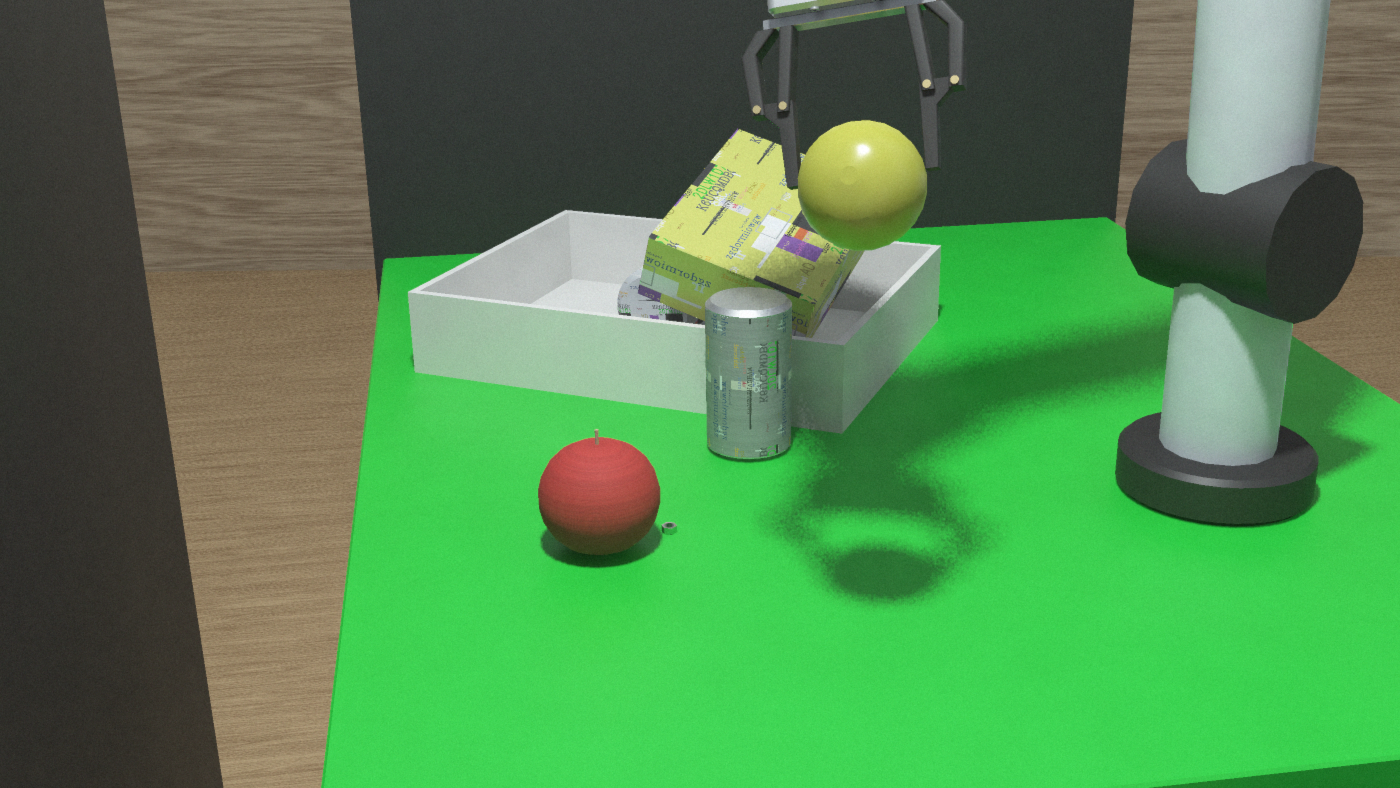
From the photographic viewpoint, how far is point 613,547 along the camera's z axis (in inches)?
40.26

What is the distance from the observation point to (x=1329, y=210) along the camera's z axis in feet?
3.332

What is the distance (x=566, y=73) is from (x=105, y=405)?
0.590 m

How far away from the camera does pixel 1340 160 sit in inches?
183.35

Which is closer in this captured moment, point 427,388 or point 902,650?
point 902,650

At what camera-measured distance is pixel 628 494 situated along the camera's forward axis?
1010 mm

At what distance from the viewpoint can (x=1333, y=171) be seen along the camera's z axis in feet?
3.298

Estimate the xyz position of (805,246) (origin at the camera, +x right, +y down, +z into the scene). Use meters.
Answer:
(0.088, -0.123, 1.284)

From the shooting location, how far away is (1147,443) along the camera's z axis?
1121mm

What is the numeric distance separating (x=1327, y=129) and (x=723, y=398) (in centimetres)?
400.0

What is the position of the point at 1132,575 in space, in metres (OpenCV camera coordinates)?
(0.282, 0.118, 1.009)

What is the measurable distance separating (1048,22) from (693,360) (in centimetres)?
73.4

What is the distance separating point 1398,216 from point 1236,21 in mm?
4160

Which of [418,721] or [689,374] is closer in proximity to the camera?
[418,721]

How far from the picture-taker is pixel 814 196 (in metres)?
0.821

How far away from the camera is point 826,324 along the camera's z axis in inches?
58.23

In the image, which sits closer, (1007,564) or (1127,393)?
(1007,564)

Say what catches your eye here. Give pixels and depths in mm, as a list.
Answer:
- can (748, 373): 1158 mm
